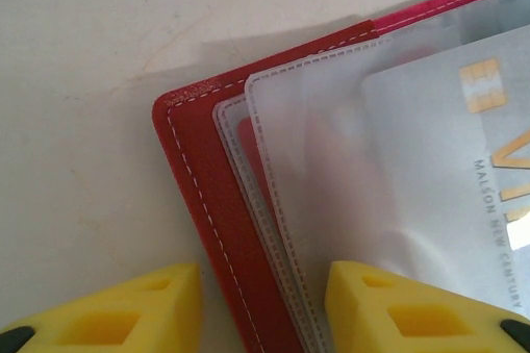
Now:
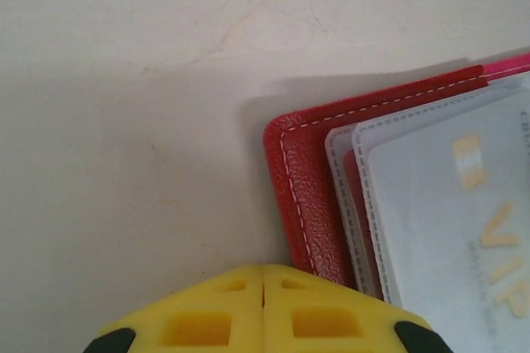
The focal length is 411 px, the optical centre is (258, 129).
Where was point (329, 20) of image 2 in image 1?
[248, 49]
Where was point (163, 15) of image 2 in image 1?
[85, 45]
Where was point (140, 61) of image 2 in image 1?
[61, 90]
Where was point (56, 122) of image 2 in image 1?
out of view
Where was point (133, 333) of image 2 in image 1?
on the gripper
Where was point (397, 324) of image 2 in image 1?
on the gripper
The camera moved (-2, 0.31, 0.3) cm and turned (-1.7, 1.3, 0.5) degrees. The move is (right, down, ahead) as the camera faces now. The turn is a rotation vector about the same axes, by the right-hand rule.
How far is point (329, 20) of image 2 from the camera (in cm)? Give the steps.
In image 1: (248, 49)
Lens distortion: small
With the camera's turn undone = (248, 49) rotated by (1.7, -1.3, -0.5) degrees = (238, 36)
Disparity in x = 238 - 329 = -91 px
Pixels from centre = 238 - 258 = -20 px
Depth = (focal length × move right - pixels from centre × move ahead) / disparity = (411 × (-2) - (-20) × 0.3) / (-91) = (-822 - (-6)) / (-91) = -816 / (-91) = 9.0 cm
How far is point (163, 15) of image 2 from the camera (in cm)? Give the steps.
In image 1: (85, 45)
Lens distortion: small
With the camera's turn undone = (85, 45) rotated by (1.7, -1.3, -0.5) degrees = (72, 33)
Disparity in x = 72 - 163 = -91 px
Pixels from centre = 72 - 258 = -186 px
Depth = (focal length × move right - pixels from centre × move ahead) / disparity = (411 × (-2) - (-186) × 0.3) / (-91) = (-822 - (-55.8)) / (-91) = -766.2 / (-91) = 8.4 cm
